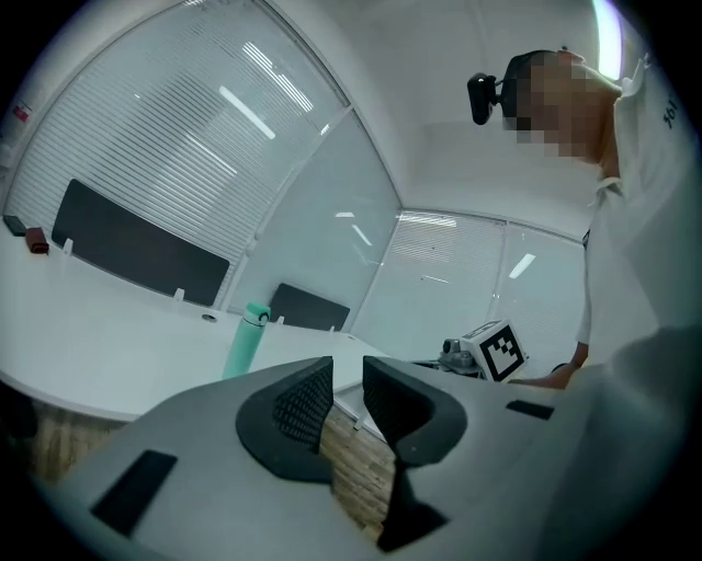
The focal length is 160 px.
Measure the spot at pixel (408, 193) to the mint-green travel cup at (245, 347), straight line. I need it in m. Number only.
2.25
depth from camera for the mint-green travel cup at (245, 347)
I need it in m. Number only.
0.34
Work out how far the spot at pixel (374, 163) is from the camera's viewpoint. I need it in m. Number only.
1.32
Where along the depth axis is the spot at pixel (348, 205), counting from the camera (m)? Number only.
1.22
What's the 3D distance the spot at pixel (340, 213) to the spot at pixel (348, 205) (m)? Number only.
0.11
Give me the range from the camera to the spot at pixel (346, 407). I need it in m. Number only.
1.40
Estimate the distance from the camera to the spot at pixel (408, 193). I need it in m. Number only.
1.92
Estimate the camera's range to the spot at pixel (340, 213). I need it in m. Number only.
1.18
